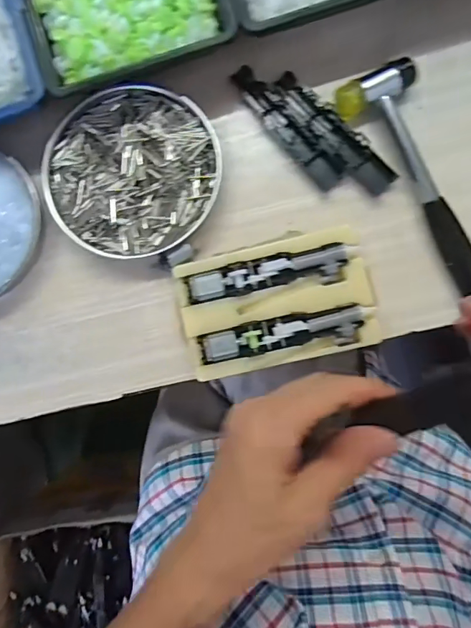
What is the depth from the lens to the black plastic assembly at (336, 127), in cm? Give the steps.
Edges: (283, 73), (386, 190)
Physical span across the line of sight ~ 12.2 cm
Span in the image = sqrt((386 - 283)**2 + (190 - 73)**2) = 156 px
Focal length ~ 450 px
Distance = focal length * physical span / span in the image = 450 * 12.2 / 156 = 35.2 cm
